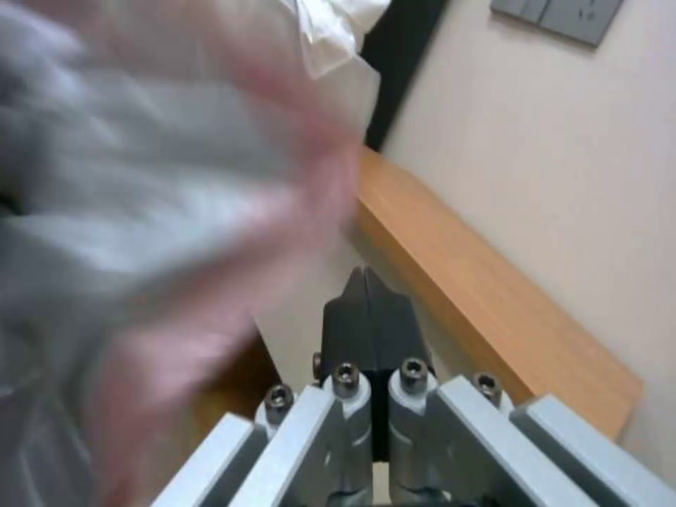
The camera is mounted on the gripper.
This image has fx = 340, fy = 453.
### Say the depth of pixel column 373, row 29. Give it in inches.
I'd estimate 23.1 in.

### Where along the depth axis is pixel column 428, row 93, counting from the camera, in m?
Roughly 0.633 m from the viewpoint.

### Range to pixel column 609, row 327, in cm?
I'd say 42.0 cm.

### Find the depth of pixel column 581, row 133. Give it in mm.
Close to 458 mm.

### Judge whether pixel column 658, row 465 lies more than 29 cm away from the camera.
yep

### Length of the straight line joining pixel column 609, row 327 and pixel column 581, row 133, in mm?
~195 mm

